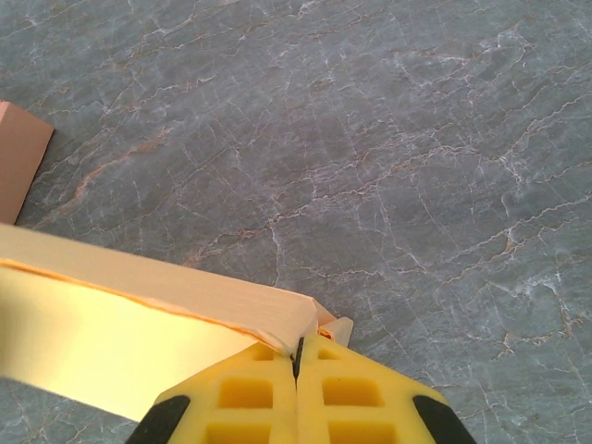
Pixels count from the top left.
Operator: Report the depth value at the point at (36, 15).
Options: 23.1 centimeters | 72.9 centimeters | 49.7 centimeters | 33.9 centimeters
Robot: 33.9 centimeters
Operator: how far away is the point at (389, 196) from the camera in this shot
Options: 32.0 centimeters | 46.1 centimeters | 22.2 centimeters
Robot: 22.2 centimeters
Operator: What's the distance from my viewpoint to the point at (176, 205)?
Options: 55.5 centimeters | 25.3 centimeters
Robot: 25.3 centimeters
Operator: Depth to the point at (429, 43), please.
Options: 4.3 centimeters | 7.7 centimeters | 24.3 centimeters | 13.7 centimeters
Robot: 24.3 centimeters
Operator: What depth does the camera see the point at (314, 22) at?
Options: 12.9 centimeters | 26.8 centimeters
Robot: 26.8 centimeters
Operator: Let me check the distance from the point at (429, 43) to the point at (36, 15).
Options: 35.7 centimeters | 128.6 centimeters | 67.8 centimeters | 18.8 centimeters
Robot: 35.7 centimeters
Operator: Less than 10 centimeters between the lens and the point at (220, 237)?
Options: Yes | No
Robot: No
Operator: If I'm looking through this camera, how far away is the point at (512, 124)?
Options: 42.6 centimeters | 21.7 centimeters
Robot: 21.7 centimeters
